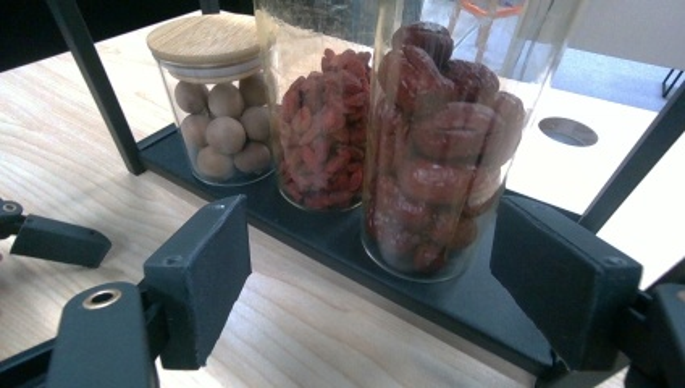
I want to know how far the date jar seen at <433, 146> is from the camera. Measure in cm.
Approximately 15.6cm.
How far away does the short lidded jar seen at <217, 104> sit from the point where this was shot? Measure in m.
It's about 0.233m away.
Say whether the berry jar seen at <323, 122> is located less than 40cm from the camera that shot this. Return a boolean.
True
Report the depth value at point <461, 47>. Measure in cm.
I'd estimate 13.2cm.
